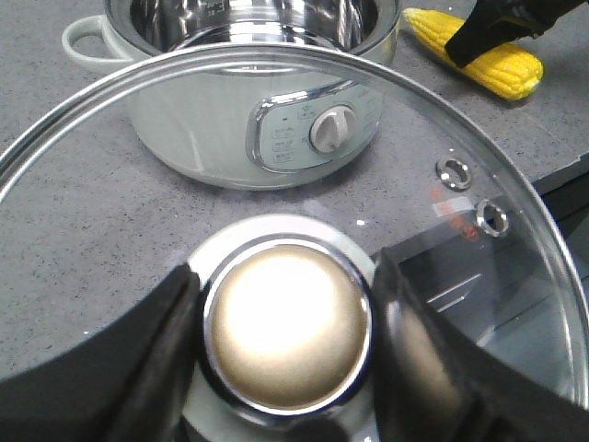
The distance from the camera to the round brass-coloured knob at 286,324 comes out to 10.4 centimeters.
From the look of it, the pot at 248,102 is 31.0 centimeters from the camera.
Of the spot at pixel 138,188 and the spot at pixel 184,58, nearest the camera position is the spot at pixel 184,58.
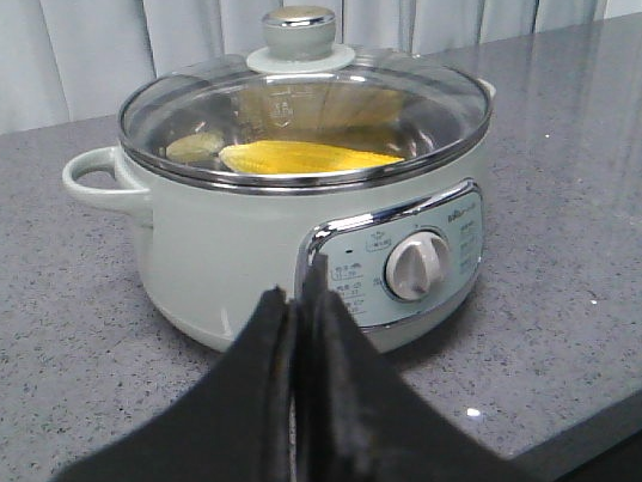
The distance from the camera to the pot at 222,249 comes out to 31.2 centimeters.
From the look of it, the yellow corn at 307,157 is 34.9 centimeters from the camera.
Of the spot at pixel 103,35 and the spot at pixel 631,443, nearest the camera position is the spot at pixel 631,443.
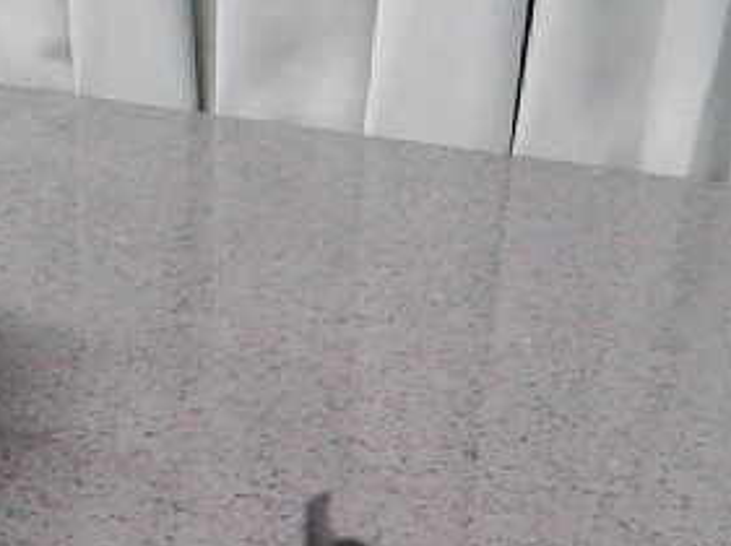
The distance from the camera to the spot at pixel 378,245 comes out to 64.7 centimeters.
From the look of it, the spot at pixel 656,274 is 63.7 centimeters from the camera.
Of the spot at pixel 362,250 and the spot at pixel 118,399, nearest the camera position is the spot at pixel 118,399.
